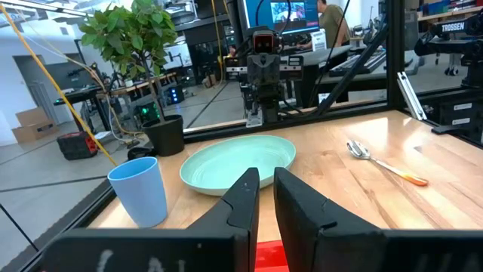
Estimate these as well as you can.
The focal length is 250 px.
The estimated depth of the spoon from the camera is 19.2 in.
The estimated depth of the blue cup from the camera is 14.3 in.
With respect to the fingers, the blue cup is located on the left.
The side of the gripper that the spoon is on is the right.
